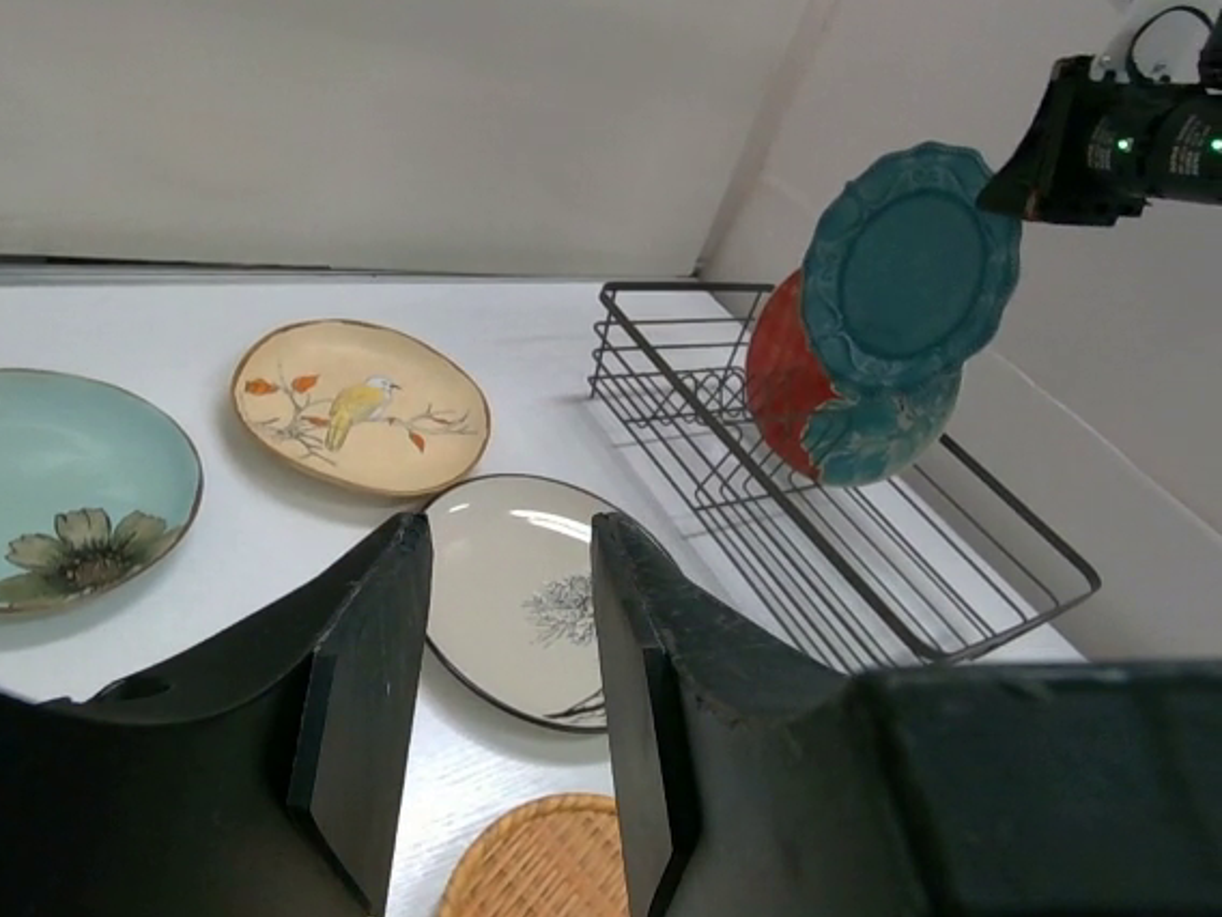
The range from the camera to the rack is 78 cm.
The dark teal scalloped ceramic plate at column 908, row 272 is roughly 17 cm across.
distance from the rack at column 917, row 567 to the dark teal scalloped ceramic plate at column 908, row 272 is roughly 28 cm
